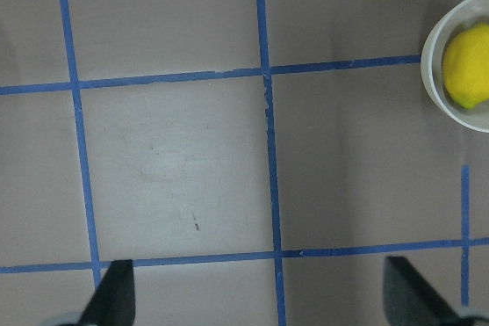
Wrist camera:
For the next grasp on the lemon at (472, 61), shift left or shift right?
Right.

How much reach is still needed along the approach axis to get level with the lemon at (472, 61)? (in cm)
~29.3 centimetres.

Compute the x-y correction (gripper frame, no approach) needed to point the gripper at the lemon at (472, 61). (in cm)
25.3 centimetres to the right and 8.9 centimetres up.

